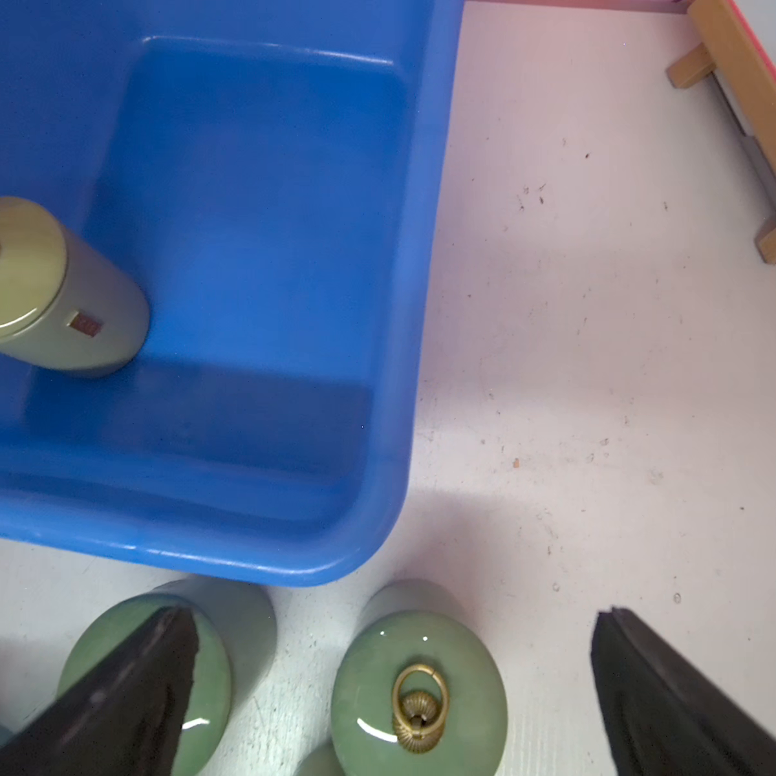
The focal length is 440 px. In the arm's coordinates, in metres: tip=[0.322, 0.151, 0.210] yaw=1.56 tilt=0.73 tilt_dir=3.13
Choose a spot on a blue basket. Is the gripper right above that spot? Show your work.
Blue basket: pixel (222, 136)
Going straight down, the gripper lands at: (405, 553)
Gap right in the image ~ -0.152 m
Gap up in the image ~ 0.303 m
Image right, in the arm's axes = (cos(yaw), sin(yaw)) = (cos(1.56), sin(1.56)) = (0.011, 1.000)
Image up, in the arm's axes = (-sin(yaw), cos(yaw)) = (-1.000, 0.011)
Move = gap right * image right + gap up * image up = -0.152 * (0.011, 1.000) + 0.303 * (-1.000, 0.011) = (-0.305, -0.149) m
Target = tip + move = (0.322, 0.151) + (-0.305, -0.149) = (0.017, 0.002) m
Distance to move = sqrt((-0.305)**2 + (-0.149)**2) = 0.339 m
Lined up (within 0.02 m)? 0.339 >= 0.02, so no
